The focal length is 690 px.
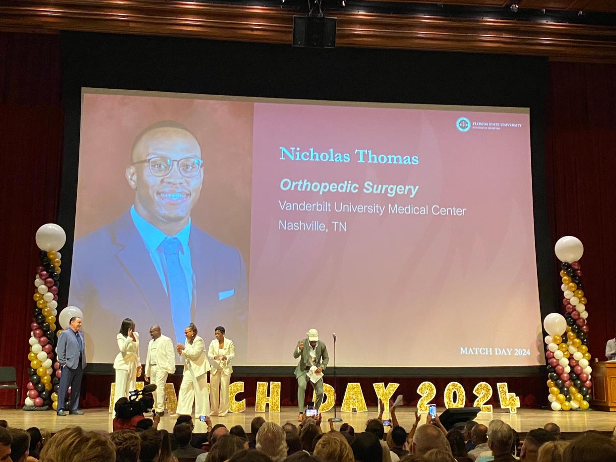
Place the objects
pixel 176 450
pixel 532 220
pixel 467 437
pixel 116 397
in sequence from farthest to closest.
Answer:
pixel 532 220 > pixel 116 397 > pixel 467 437 > pixel 176 450

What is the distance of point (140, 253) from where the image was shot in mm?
10227

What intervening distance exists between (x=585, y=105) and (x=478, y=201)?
2.73 metres

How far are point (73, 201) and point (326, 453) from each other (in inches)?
342

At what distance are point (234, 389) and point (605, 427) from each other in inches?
193

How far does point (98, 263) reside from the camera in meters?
10.1

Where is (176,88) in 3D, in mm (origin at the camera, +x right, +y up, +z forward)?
(-2015, 2183, 10633)

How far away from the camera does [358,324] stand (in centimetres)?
1038

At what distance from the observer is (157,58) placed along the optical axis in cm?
1064

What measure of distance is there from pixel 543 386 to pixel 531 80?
493cm

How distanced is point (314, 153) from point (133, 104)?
284 cm

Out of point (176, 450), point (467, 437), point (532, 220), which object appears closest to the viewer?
point (176, 450)

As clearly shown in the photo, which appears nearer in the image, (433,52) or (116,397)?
(116,397)

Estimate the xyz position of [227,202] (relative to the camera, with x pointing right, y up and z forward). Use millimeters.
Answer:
(-1211, 431, 10469)

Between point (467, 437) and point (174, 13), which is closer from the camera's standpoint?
point (467, 437)

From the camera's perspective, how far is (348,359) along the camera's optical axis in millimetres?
10305

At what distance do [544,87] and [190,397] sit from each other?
7380 mm

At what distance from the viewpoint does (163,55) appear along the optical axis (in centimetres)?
1066

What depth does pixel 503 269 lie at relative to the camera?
10.8 metres

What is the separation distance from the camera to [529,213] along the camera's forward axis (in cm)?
1095

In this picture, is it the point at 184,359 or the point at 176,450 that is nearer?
the point at 176,450

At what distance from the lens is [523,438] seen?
6.78 meters

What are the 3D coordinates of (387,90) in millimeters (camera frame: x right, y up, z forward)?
(1260, 2217, 10953)
